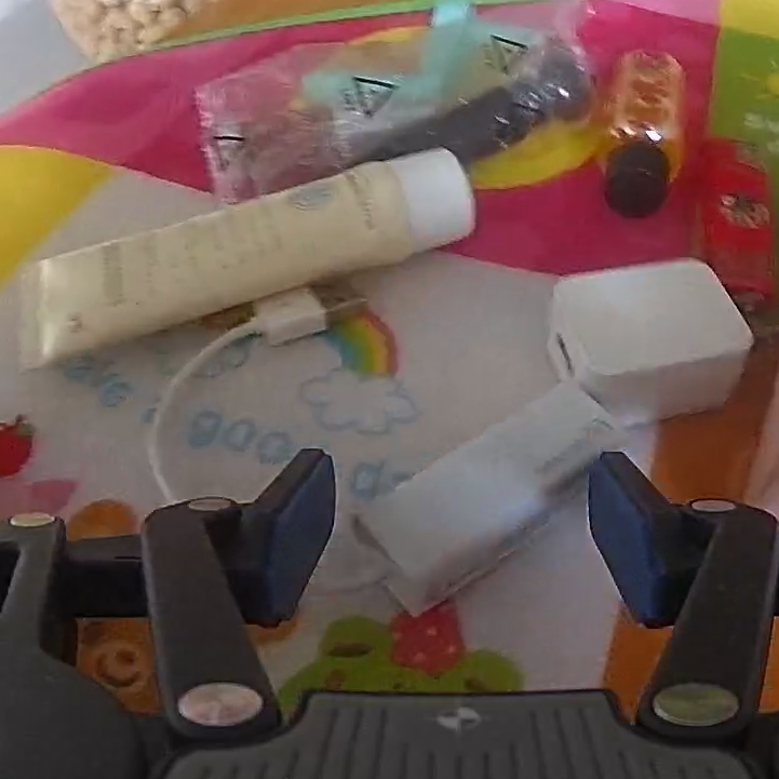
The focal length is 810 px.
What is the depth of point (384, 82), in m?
0.26
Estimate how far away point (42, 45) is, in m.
0.64
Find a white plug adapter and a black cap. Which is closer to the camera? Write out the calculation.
White plug adapter: at (468, 506), depth ≈ 15.4 cm
Black cap: at (636, 175), depth ≈ 23.7 cm
Comparison: 15.4 < 23.7
Closer: white plug adapter
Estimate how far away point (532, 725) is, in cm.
5.4
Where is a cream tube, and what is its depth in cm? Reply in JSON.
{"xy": [378, 214], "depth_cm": 21.3}
